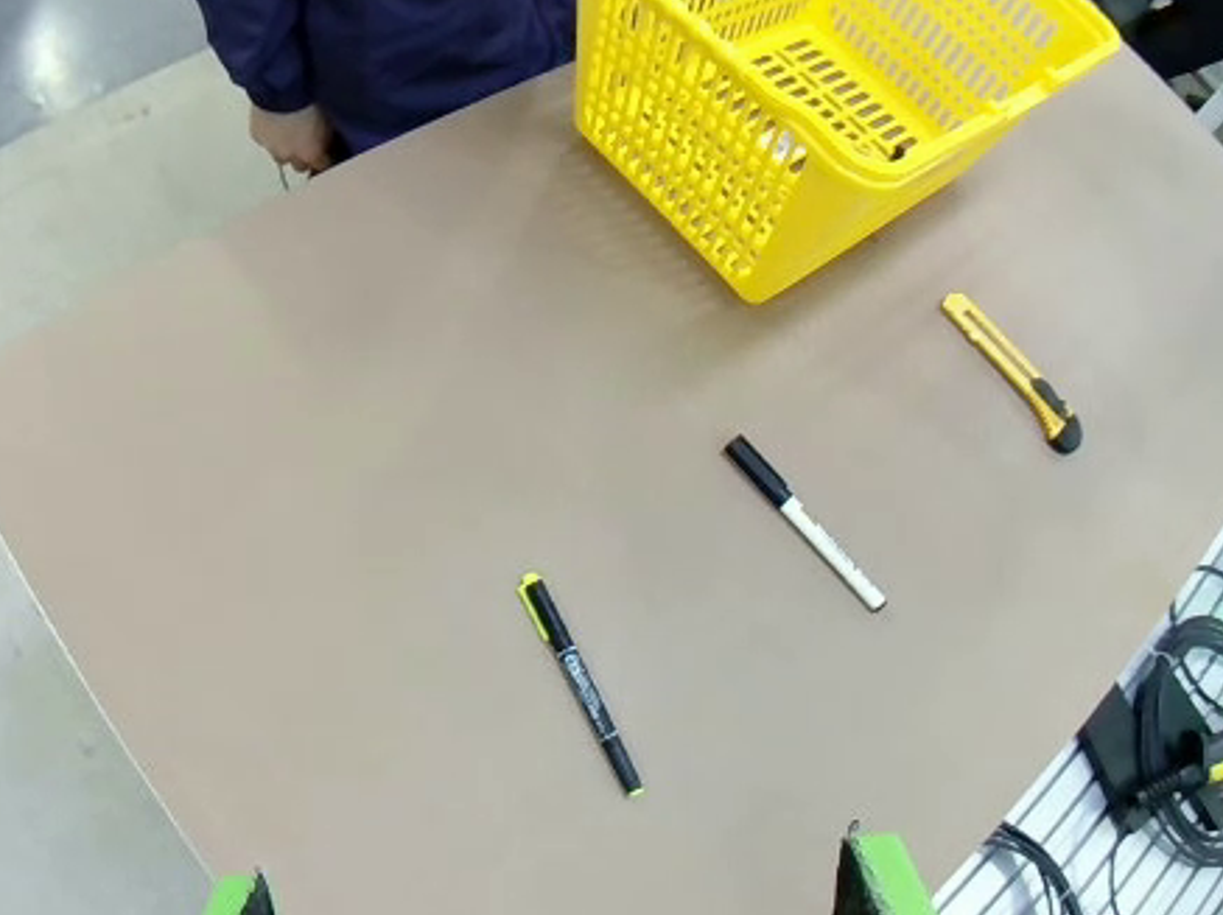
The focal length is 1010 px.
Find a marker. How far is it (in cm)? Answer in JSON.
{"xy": [801, 521], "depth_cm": 59.4}
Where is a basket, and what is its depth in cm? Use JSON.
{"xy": [829, 60], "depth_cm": 74.1}
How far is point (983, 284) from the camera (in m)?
0.691
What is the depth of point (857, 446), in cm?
62.4
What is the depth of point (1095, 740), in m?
0.729
